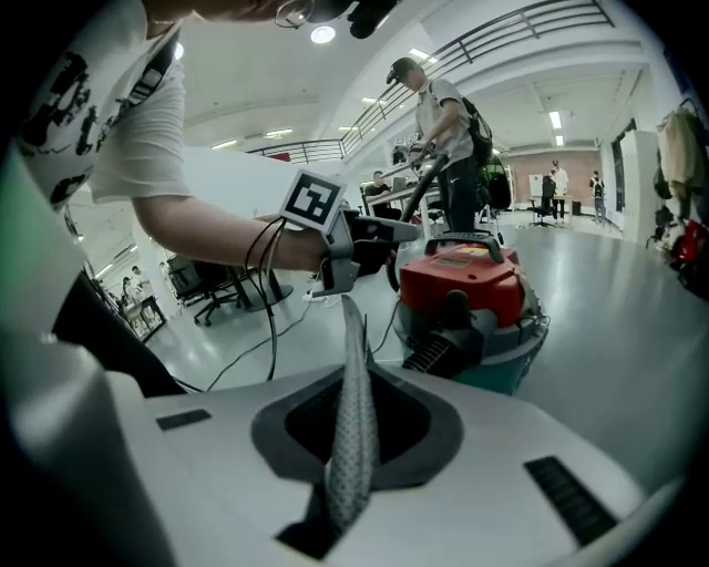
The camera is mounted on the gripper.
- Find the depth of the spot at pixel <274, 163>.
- In camera coordinates, the spot at pixel <274, 163> has a depth of 131.2 inches.
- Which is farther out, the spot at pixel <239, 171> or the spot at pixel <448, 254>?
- Of the two, the spot at pixel <239, 171> and the spot at pixel <448, 254>, the farther is the spot at pixel <239, 171>.
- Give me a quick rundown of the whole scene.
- Wide fisheye view of a bright indoor workspace with a shiny floor, desks, office chairs and an upper level with railings. Someone on the left has a device with a black-and-white square marker at their hand, and a person in a cap and backpack stands behind a red and dark machine with a hose. More people are in the background, and clothes hang on the right.
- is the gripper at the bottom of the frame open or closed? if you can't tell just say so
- can't tell from this view
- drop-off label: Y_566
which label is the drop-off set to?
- Y_566
